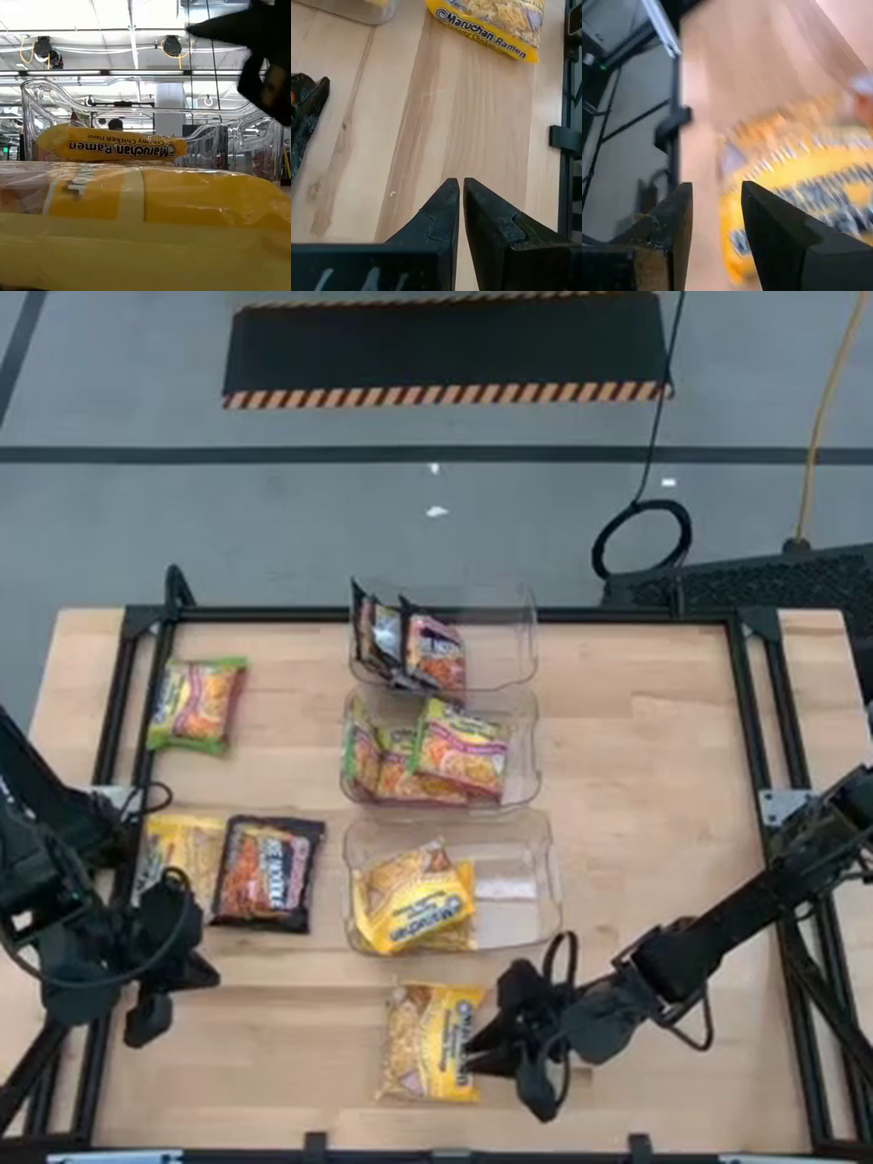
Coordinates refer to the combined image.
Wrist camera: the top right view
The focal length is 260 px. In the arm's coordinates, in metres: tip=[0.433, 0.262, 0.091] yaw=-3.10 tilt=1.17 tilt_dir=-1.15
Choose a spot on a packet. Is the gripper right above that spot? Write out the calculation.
Packet: at (826, 186)
Spot straight below the gripper: (804, 245)
Offset right in the picture ≈ 0.030 m
Offset up in the picture ≈ 0.019 m
Picture right, in the arm's axes = (cos(yaw), sin(yaw)) = (cos(-3.10), sin(-3.10)) = (-0.999, -0.042)
Picture up, in the arm's axes = (-sin(yaw), cos(yaw)) = (0.042, -0.999)
Move = offset right · picture right + offset up · picture up = 0.030 · (-0.999, -0.042) + 0.019 · (0.042, -0.999) = (-0.029, -0.020) m
New position = tip + move = (0.433, 0.262) + (-0.029, -0.020) = (0.404, 0.242) m
Distance to move = √((-0.029)² + (-0.020)²) = 0.035 m
Lined up (within 0.02 m)? 0.035 ≥ 0.02, so no
